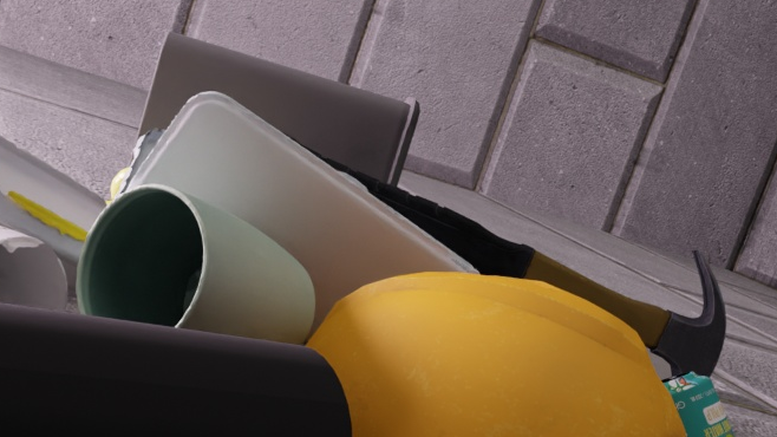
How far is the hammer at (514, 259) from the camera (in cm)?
72.2
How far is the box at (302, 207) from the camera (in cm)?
65.7
